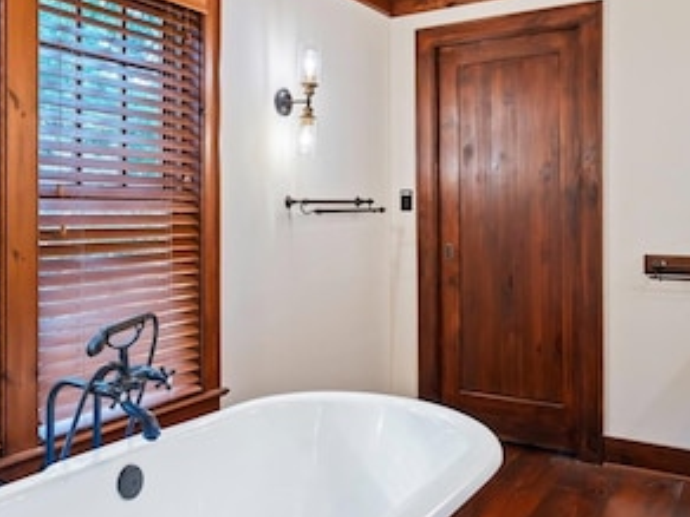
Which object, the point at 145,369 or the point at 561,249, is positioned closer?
the point at 145,369

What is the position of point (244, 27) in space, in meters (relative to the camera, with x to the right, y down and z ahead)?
(-0.42, -0.94, 3.00)

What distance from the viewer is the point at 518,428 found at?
402 centimetres

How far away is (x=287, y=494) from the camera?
2344mm

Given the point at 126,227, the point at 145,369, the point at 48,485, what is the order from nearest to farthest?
the point at 48,485 → the point at 145,369 → the point at 126,227

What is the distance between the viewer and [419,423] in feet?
7.53

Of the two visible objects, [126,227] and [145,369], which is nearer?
[145,369]

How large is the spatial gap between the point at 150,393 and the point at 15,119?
3.48ft

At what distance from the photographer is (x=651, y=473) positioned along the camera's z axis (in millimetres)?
3684

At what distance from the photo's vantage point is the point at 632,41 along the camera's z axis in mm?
3701

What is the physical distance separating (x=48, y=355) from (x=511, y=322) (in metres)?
2.55

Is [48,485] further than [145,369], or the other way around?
[145,369]

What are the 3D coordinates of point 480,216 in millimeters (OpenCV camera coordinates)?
(688, -225, 4076)

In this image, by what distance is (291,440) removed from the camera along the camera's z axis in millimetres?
2387

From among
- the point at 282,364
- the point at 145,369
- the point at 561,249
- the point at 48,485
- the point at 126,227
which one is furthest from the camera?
the point at 561,249

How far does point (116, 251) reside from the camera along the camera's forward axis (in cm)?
240

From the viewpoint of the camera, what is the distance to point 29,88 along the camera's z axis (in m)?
2.04

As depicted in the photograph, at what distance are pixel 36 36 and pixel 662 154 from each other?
282 cm

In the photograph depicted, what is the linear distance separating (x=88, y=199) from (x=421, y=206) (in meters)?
2.27

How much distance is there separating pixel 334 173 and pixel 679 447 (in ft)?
6.56

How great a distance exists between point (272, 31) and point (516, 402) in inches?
88.1

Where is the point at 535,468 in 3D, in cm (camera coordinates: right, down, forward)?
(88, 100, 374)

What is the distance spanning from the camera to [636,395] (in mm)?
3734
